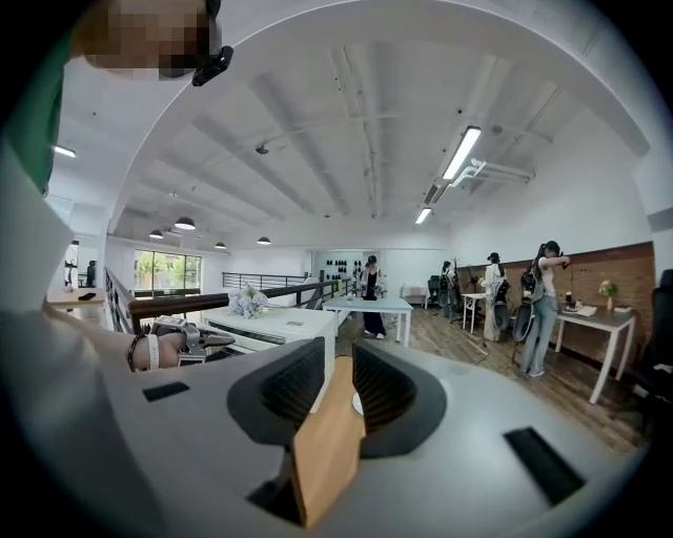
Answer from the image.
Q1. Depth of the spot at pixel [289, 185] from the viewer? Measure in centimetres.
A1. approximately 448.8 cm

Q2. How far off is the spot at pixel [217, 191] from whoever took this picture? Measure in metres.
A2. approximately 4.199 m

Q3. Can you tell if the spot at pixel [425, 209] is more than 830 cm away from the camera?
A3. no

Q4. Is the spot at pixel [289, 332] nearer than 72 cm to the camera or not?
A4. yes

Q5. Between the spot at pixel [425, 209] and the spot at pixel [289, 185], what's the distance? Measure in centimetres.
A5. approximately 402.1 cm

